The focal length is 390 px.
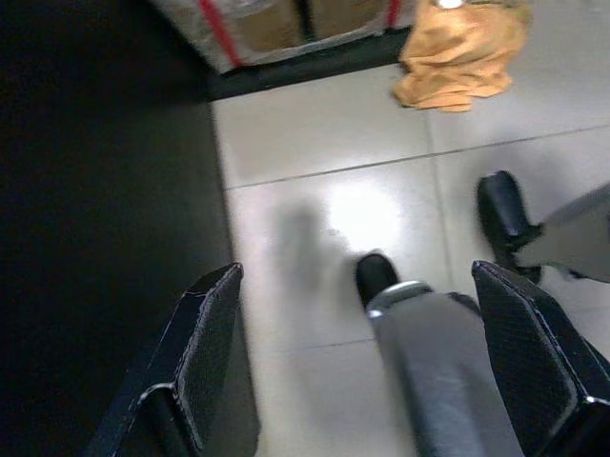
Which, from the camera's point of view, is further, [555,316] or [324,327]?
[324,327]

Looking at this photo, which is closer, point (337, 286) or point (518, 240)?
point (518, 240)

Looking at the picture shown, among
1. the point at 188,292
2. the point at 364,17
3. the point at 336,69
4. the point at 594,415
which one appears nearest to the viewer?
the point at 594,415

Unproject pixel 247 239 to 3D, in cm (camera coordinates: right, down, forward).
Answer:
(-10.0, 1.0, 63.8)

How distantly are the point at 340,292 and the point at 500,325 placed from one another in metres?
0.547

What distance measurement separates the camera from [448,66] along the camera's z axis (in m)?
0.572

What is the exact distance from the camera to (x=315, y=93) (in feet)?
2.033

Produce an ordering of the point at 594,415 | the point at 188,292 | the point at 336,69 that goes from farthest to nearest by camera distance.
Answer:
the point at 336,69 > the point at 188,292 > the point at 594,415

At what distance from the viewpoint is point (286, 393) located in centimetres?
64.8

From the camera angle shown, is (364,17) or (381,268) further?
(381,268)

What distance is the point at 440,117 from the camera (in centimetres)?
61.2

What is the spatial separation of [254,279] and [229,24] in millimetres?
377

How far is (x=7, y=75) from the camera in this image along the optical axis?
0.233m

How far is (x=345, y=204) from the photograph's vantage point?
62.9 cm

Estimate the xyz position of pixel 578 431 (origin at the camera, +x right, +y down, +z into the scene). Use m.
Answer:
(0.048, 0.035, 0.068)

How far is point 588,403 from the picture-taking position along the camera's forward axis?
0.216 ft

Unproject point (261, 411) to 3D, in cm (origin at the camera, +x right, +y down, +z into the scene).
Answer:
(-7.8, 30.2, 65.2)

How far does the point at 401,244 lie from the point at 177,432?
0.584 meters

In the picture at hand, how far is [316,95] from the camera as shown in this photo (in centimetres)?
62.0

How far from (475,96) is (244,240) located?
0.439 metres

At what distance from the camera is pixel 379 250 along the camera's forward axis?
630 mm

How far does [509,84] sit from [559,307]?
0.636 m

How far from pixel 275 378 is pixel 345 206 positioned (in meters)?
0.311
